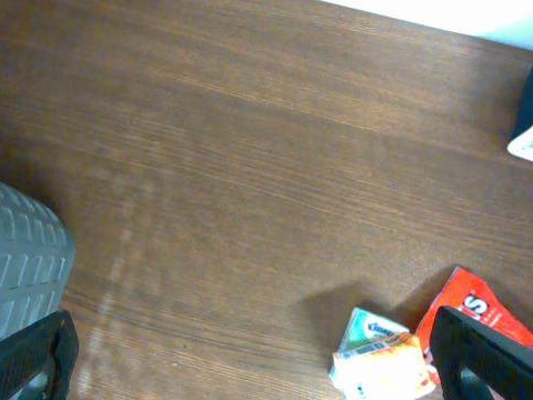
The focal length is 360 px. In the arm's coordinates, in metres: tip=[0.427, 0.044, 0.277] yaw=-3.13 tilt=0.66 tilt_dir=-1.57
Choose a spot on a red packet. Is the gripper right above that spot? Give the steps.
Red packet: at (466, 295)
Spot straight below the gripper: (253, 289)
Gap right in the image ≈ 0.218 m
Gap up in the image ≈ -0.005 m
Image right, in the arm's axes = (cos(yaw), sin(yaw)) = (cos(-3.13), sin(-3.13)) = (-1.000, -0.012)
Image up, in the arm's axes = (-sin(yaw), cos(yaw)) = (0.012, -1.000)
Move = gap right * image right + gap up * image up = 0.218 * (-1.000, -0.012) + (-0.005) * (0.012, -1.000) = (-0.218, 0.002) m
New position = tip + move = (0.427, 0.044) + (-0.218, 0.002) = (0.209, 0.046) m
Length of the move = sqrt((-0.218)^2 + 0.002^2) = 0.218 m
Lined up (within 0.02 m)? 0.218 >= 0.02, so no
